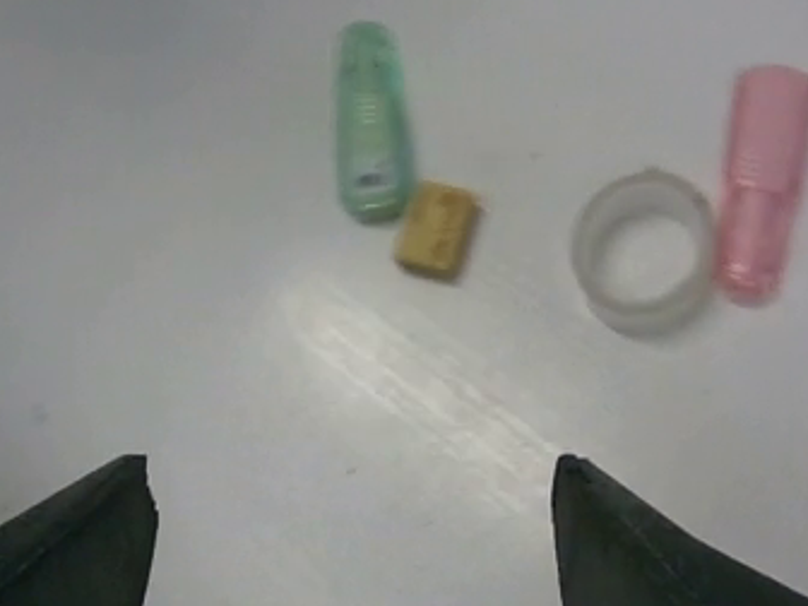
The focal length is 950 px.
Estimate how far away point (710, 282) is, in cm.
32.5
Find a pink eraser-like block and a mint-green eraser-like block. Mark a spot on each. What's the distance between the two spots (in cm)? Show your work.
Pink eraser-like block: at (775, 94), depth ≈ 32.9 cm
Mint-green eraser-like block: at (369, 87), depth ≈ 37.2 cm
Difference across the image ≈ 14.4 cm
Depth difference = 37.2 − 32.9 = 4.3 cm
Total distance = √(difference across the image² + depth difference²) = √(14.4² + 4.3²) = 15.0 cm
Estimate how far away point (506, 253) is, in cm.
35.1
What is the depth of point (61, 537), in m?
0.107
